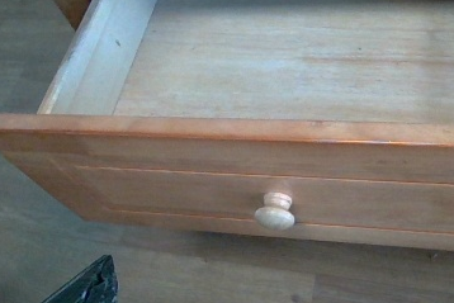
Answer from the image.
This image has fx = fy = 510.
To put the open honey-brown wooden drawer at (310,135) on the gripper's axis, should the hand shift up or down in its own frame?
down
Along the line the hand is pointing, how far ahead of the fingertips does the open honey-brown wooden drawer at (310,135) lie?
roughly 15.7cm
